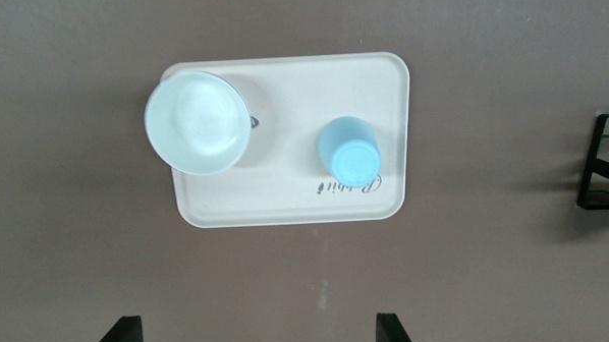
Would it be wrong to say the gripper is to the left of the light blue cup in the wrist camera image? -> No
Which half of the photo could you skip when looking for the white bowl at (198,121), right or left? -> Right
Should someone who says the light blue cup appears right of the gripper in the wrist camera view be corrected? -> No
